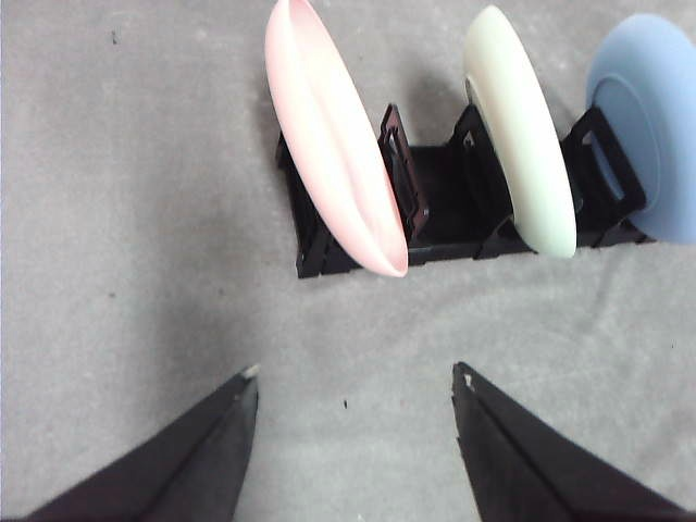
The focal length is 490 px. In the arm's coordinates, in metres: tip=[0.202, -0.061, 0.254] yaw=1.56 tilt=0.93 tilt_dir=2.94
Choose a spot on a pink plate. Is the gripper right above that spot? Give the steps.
Pink plate: pixel (332, 103)
Spot straight below the gripper: (272, 494)
Gap right in the picture ~ 0.013 m
Gap up in the picture ~ 0.244 m
Picture right, in the arm's axes = (cos(yaw), sin(yaw)) = (cos(1.56), sin(1.56)) = (0.011, 1.000)
Picture up, in the arm's axes = (-sin(yaw), cos(yaw)) = (-1.000, 0.011)
Move = gap right * picture right + gap up * picture up = 0.013 * (0.011, 1.000) + 0.244 * (-1.000, 0.011) = (-0.244, 0.016) m
Target = tip + move = (0.202, -0.061) + (-0.244, 0.016) = (-0.042, -0.045) m
Length of the move = sqrt((-0.244)**2 + 0.016**2) = 0.245 m
Lined up (within 0.02 m)? 0.245 >= 0.02, so no
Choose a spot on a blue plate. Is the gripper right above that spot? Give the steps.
Blue plate: pixel (642, 84)
Spot straight below the gripper: (272, 494)
Gap right in the picture ~ 0.257 m
Gap up in the picture ~ 0.288 m
Picture right, in the arm's axes = (cos(yaw), sin(yaw)) = (cos(1.56), sin(1.56)) = (0.011, 1.000)
Picture up, in the arm's axes = (-sin(yaw), cos(yaw)) = (-1.000, 0.011)
Move = gap right * picture right + gap up * picture up = 0.257 * (0.011, 1.000) + 0.288 * (-1.000, 0.011) = (-0.285, 0.260) m
Target = tip + move = (0.202, -0.061) + (-0.285, 0.260) = (-0.083, 0.199) m
Length of the move = sqrt((-0.285)**2 + 0.260**2) = 0.386 m
Lined up (within 0.02 m)? 0.386 >= 0.02, so no
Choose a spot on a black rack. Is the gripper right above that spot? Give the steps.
Black rack: pixel (450, 187)
Spot straight below the gripper: (272, 494)
Gap right in the picture ~ 0.140 m
Gap up in the picture ~ 0.259 m
Picture right, in the arm's axes = (cos(yaw), sin(yaw)) = (cos(1.56), sin(1.56)) = (0.011, 1.000)
Picture up, in the arm's axes = (-sin(yaw), cos(yaw)) = (-1.000, 0.011)
Move = gap right * picture right + gap up * picture up = 0.140 * (0.011, 1.000) + 0.259 * (-1.000, 0.011) = (-0.257, 0.143) m
Target = tip + move = (0.202, -0.061) + (-0.257, 0.143) = (-0.055, 0.082) m
Length of the move = sqrt((-0.257)**2 + 0.143**2) = 0.294 m
Lined up (within 0.02 m)? 0.294 >= 0.02, so no
